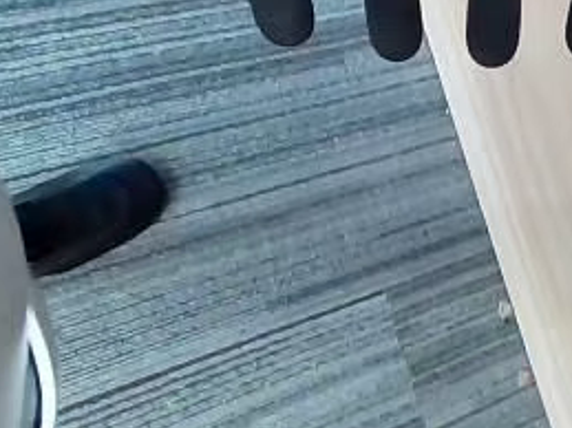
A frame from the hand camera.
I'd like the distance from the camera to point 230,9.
Maybe 23.9 inches.

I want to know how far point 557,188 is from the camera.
Estimated at 22.1 inches.

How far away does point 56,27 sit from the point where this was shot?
Maybe 23.3 inches.

